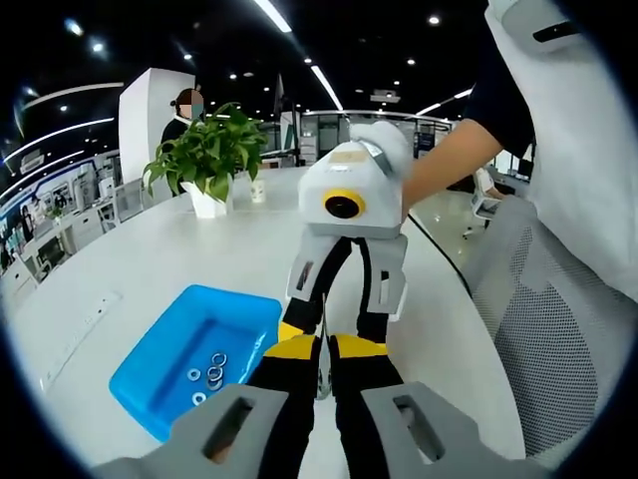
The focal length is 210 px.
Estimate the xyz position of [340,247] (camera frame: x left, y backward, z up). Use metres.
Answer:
(-0.015, -0.181, -0.006)

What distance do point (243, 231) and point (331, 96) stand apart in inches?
211.73

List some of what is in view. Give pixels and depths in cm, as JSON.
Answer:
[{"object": "potted plant", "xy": [204, 150], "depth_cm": 43.8}]

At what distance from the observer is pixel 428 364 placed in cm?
16.7

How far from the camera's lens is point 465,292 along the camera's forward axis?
25.8 centimetres

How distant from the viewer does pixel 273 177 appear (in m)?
1.28

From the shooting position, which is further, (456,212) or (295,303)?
(456,212)

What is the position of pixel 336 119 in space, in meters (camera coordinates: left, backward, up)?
(-0.359, -4.876, 3.190)

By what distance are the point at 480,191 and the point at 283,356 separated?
92.61 inches

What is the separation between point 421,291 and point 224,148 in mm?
558

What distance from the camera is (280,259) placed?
1.205ft

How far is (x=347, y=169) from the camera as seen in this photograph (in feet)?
0.40

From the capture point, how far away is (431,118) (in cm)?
468.0

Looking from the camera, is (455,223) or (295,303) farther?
(455,223)

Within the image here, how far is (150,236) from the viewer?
1.613 feet

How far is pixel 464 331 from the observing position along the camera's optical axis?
0.641ft

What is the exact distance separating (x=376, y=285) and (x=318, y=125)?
18.651 ft

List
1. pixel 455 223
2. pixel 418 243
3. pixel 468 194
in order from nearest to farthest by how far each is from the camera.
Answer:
pixel 418 243, pixel 455 223, pixel 468 194
